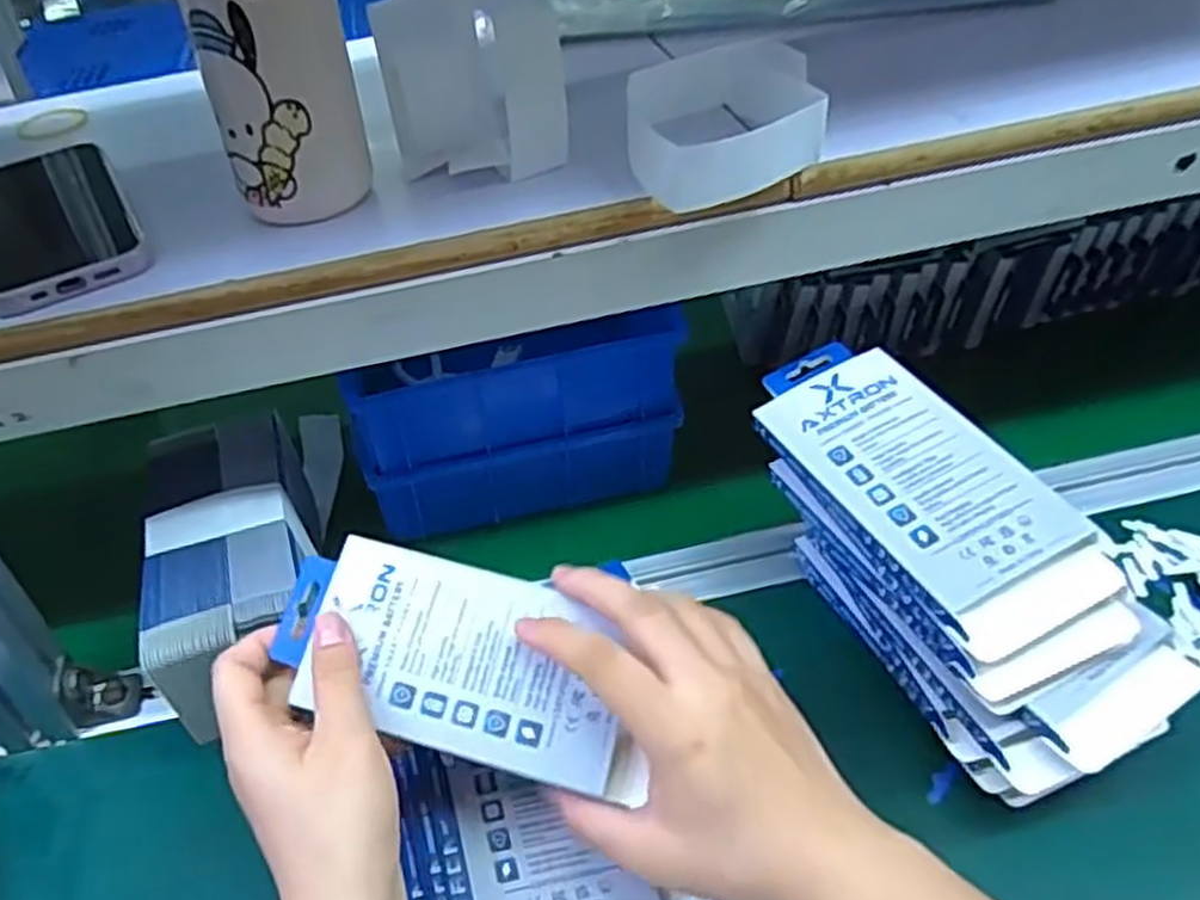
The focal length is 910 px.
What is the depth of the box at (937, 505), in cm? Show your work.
Opposite edges: (799, 383), (1071, 619)
Real size ≈ 17.0 cm
Size in pixels = √((1071 − 799)² + (619 − 383)²) = 360 px
Depth = focal length × real size / size in pixels = 910 × 17.0 / 360 = 43.0 cm
